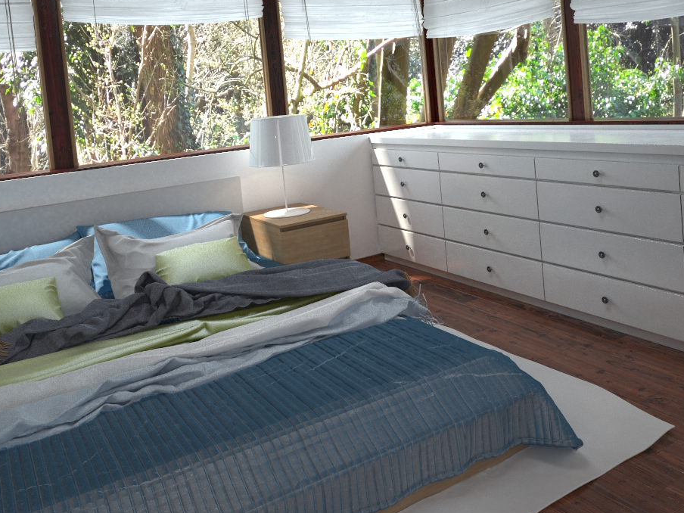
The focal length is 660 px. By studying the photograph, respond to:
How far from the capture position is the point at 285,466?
1.89 metres

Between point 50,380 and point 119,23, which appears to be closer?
point 50,380

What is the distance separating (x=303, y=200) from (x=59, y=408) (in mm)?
2530

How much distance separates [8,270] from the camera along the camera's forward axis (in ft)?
10.5

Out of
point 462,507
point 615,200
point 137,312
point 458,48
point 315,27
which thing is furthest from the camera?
point 458,48

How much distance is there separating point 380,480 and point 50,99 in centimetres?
284

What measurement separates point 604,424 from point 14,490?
1.79 m

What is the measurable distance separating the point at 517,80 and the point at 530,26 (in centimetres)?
36

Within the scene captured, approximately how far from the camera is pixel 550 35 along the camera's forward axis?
3.86 m

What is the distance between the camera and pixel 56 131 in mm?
3695

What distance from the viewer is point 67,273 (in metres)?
3.19

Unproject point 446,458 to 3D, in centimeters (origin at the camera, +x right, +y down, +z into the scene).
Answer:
(31, 58, 208)

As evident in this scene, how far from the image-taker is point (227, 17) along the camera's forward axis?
403 centimetres

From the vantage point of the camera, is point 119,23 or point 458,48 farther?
point 458,48

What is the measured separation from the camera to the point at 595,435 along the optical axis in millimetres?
2321

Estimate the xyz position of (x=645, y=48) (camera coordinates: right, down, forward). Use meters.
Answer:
(1.63, -1.10, 3.38)

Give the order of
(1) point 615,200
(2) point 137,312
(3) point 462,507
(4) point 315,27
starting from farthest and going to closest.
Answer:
1. (4) point 315,27
2. (1) point 615,200
3. (2) point 137,312
4. (3) point 462,507

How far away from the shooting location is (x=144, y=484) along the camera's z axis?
1779 mm

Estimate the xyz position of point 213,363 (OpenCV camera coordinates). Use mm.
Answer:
(-435, 353, 2365)

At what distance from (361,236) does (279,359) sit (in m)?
2.33

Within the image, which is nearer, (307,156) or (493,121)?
(307,156)

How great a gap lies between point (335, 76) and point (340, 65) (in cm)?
9

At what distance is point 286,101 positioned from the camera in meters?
4.35
